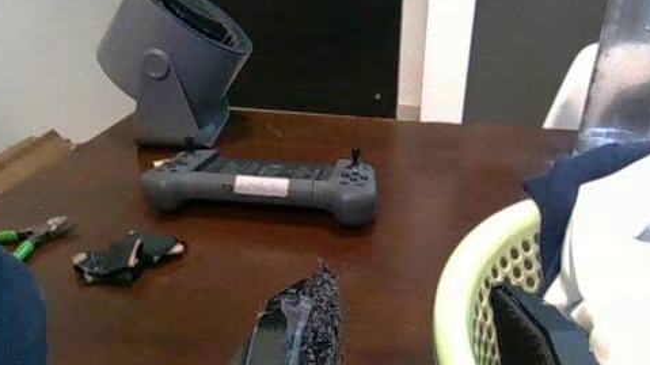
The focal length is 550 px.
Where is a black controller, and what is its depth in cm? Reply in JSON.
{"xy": [342, 187], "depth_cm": 47.6}
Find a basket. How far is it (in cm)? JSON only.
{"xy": [500, 251], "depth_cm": 28.3}
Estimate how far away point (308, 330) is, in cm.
8.6
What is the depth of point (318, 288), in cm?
9.6
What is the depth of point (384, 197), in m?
0.55
